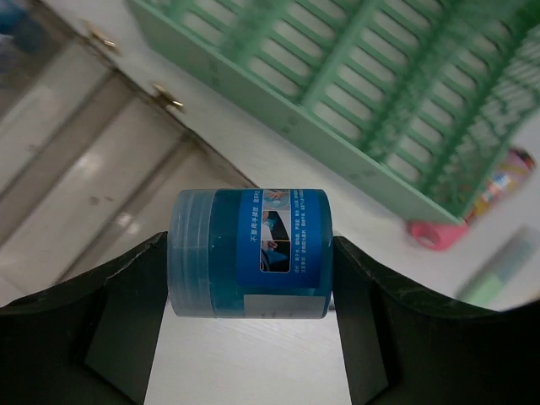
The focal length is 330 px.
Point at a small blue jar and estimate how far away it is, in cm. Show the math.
Location: (251, 251)
Opposite edges: (168, 253), (332, 253)
Apparent size = 332 - 168 = 164 px
Real size ≈ 6.5 cm
Depth = focal length · real size / apparent size = 330 · 6.5 / 164 = 13.1 cm
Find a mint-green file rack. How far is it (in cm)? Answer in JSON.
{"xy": [380, 101], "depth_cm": 35.0}
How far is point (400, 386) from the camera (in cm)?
7.4
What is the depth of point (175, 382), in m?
0.336
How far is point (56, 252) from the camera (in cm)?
32.5
